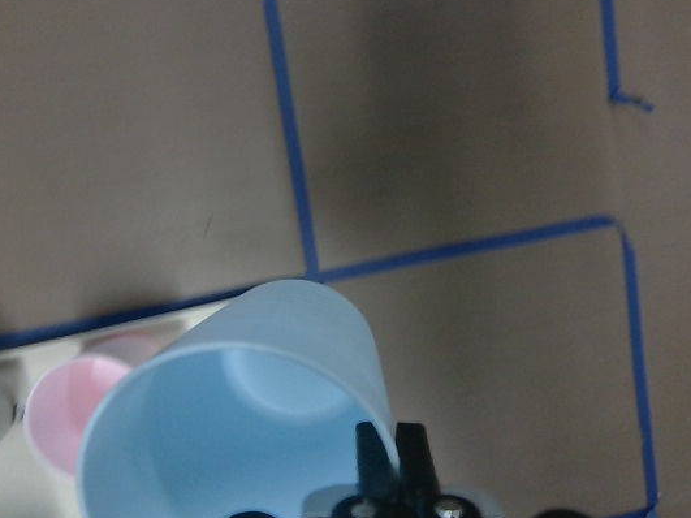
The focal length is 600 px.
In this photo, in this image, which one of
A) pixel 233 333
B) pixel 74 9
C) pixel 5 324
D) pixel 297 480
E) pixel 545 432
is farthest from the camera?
pixel 545 432

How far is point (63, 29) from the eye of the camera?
0.412 metres

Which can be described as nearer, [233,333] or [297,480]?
[233,333]

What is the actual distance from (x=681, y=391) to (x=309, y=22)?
0.406 m

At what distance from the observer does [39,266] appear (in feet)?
1.426

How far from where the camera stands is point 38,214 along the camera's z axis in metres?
0.429

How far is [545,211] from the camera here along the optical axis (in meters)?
0.454

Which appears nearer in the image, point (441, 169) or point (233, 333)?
point (233, 333)

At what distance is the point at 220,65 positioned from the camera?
1.386ft

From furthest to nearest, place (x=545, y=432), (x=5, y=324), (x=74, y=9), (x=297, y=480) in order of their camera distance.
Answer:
(x=545, y=432)
(x=5, y=324)
(x=74, y=9)
(x=297, y=480)

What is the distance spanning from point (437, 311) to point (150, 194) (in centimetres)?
22.9

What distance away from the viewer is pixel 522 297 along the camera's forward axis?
462 millimetres

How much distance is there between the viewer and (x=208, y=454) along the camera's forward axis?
0.187m

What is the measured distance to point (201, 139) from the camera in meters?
0.429

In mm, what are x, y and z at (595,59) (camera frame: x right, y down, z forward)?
(184, -147, 439)

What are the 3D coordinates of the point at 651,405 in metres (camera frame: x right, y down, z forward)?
(0.244, 0.117, 0.482)

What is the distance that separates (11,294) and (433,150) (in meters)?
0.323

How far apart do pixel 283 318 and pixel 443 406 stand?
0.336 m

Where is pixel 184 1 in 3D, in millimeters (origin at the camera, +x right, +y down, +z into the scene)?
(-112, -178, 415)

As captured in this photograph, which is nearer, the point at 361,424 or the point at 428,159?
the point at 361,424

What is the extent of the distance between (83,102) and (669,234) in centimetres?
44.4

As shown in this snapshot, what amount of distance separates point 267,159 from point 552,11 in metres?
0.233

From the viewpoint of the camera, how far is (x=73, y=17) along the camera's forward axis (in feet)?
1.350
